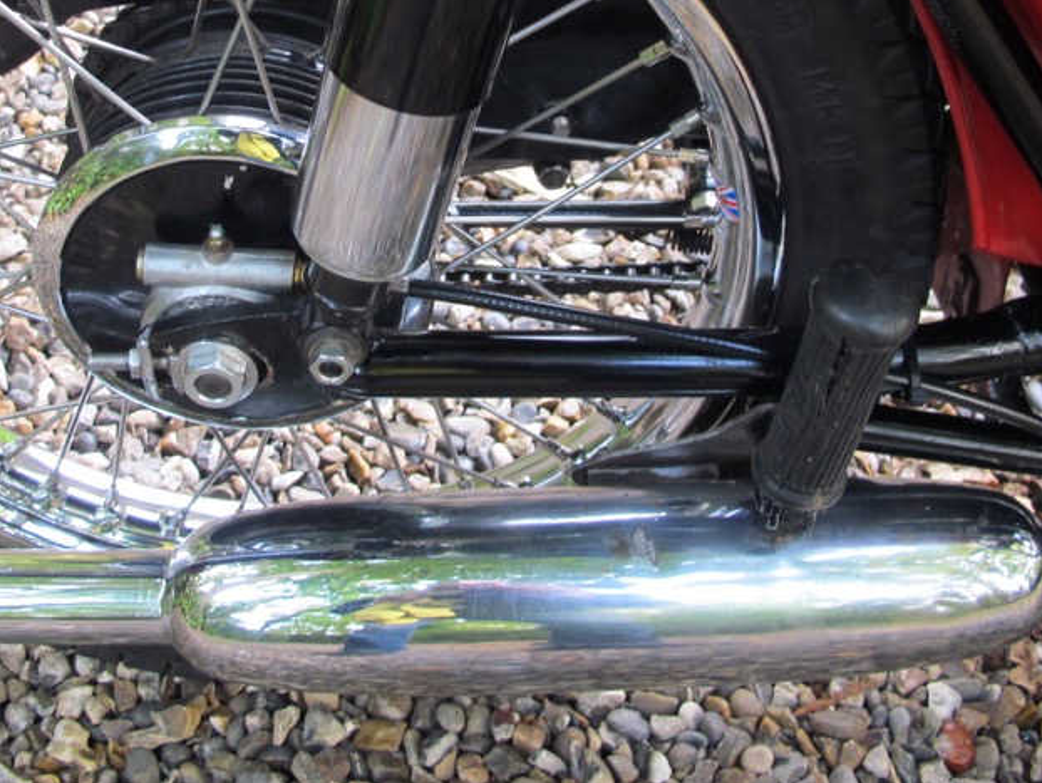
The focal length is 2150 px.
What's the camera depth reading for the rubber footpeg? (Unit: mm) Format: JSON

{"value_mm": 737}

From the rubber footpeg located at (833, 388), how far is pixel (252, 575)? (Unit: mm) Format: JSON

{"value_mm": 220}

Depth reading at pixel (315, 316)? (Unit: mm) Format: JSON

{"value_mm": 804}

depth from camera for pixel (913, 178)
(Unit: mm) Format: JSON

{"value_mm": 790}

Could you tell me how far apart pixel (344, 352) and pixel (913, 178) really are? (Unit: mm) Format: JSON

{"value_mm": 220}

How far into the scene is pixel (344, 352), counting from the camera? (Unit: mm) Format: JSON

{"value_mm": 804}

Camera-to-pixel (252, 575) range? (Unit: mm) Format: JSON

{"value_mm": 782}

